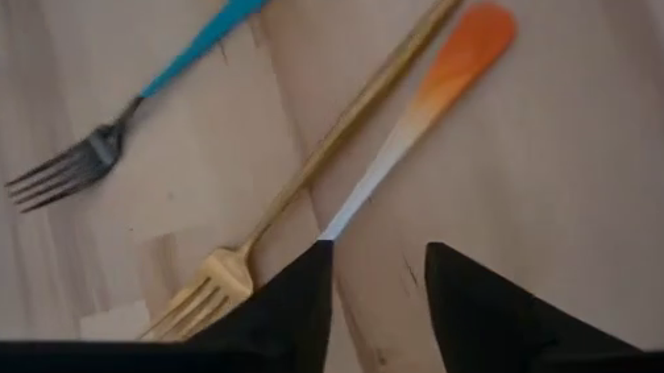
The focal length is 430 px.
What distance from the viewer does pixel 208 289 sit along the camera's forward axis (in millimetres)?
189

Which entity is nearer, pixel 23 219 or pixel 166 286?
pixel 166 286

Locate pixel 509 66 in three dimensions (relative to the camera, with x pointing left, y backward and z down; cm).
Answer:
(-6.6, -15.7, -4.5)

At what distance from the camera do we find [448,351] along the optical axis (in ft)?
0.29

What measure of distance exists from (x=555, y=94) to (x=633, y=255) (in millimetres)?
62

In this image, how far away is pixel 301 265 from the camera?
0.09 m

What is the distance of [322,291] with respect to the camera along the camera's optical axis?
3.23 inches

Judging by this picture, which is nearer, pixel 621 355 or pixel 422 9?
pixel 621 355

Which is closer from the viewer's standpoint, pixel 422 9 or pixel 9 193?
pixel 422 9

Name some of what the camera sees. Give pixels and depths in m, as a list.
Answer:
- blue-handled fork (156, 82): 0.198 m
- gold fork (333, 148): 0.176 m
- orange-handled utensil (431, 95): 0.159 m

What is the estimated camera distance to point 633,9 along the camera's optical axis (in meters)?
0.14

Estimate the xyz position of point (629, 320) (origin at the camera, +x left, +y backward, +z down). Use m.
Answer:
(-0.102, -0.141, 0.046)

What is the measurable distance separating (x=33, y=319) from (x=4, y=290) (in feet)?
0.08

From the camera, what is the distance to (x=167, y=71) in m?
0.20

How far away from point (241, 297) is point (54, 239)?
110mm

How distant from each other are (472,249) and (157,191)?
14.3cm

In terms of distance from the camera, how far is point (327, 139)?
0.18 meters

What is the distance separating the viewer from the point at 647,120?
14.2 cm
